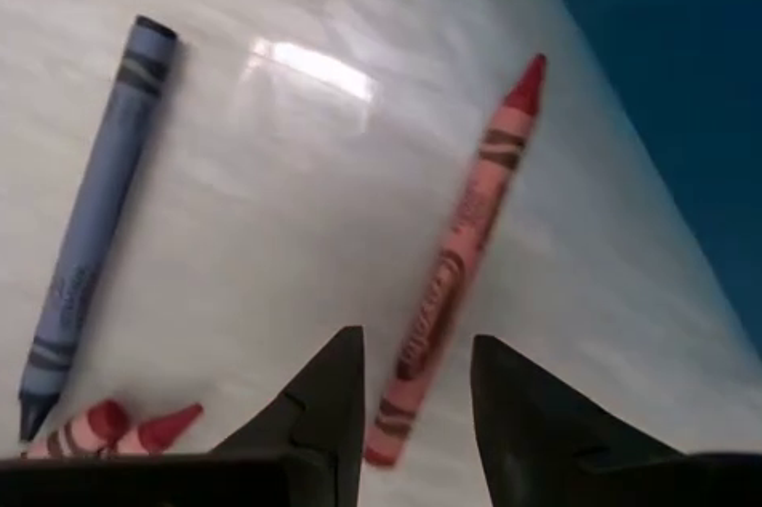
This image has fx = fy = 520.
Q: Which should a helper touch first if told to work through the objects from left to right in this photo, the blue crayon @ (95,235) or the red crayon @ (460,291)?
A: the blue crayon
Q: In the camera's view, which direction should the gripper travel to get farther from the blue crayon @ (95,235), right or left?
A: right
